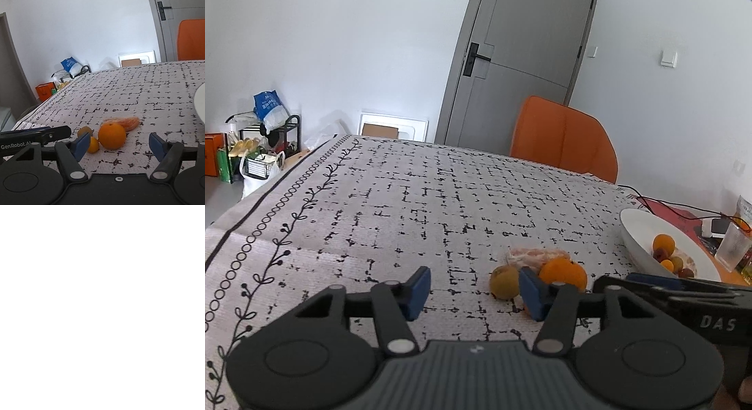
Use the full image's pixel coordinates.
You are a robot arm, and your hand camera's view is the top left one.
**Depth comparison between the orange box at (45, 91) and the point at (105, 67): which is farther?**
The orange box at (45, 91).

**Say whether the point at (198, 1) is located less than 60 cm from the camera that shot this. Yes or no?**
No.

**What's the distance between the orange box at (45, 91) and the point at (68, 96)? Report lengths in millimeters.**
2179 mm.

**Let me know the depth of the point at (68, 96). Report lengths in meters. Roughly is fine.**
0.44 m.

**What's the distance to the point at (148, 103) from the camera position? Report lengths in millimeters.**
271 mm.

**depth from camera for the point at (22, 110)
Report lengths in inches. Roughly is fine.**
95 in.

